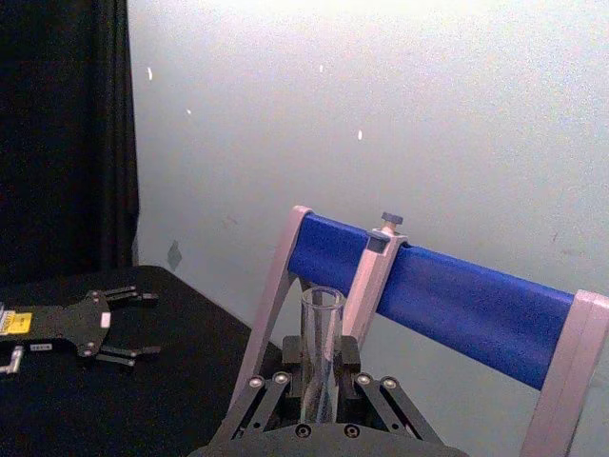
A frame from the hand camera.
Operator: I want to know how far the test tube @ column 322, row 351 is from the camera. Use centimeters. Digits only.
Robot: 14.1
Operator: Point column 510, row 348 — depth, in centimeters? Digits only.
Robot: 26.4
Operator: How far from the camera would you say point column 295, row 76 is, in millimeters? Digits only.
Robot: 549
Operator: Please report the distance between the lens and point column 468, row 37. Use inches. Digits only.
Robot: 14.8
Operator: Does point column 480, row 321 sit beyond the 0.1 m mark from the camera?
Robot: Yes
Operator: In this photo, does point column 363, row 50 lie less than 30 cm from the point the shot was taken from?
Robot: No
